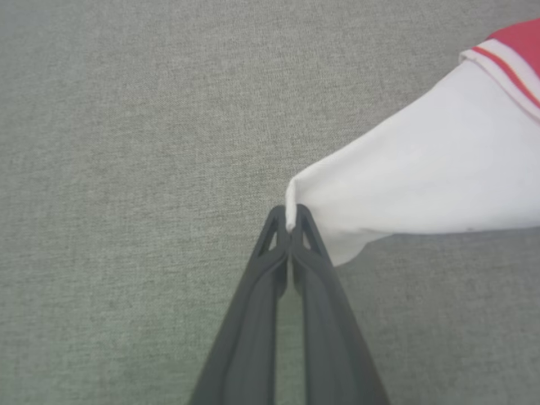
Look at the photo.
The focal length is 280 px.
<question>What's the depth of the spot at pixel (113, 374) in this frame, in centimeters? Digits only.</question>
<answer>12.0</answer>
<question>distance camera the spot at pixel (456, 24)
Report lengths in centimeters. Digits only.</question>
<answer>14.4</answer>
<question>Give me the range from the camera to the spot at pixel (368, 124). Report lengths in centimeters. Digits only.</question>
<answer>13.2</answer>
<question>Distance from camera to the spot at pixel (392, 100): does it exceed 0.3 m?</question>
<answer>no</answer>
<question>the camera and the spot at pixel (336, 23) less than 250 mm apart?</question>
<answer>yes</answer>
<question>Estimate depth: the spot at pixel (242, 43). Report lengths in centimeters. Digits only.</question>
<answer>16.3</answer>
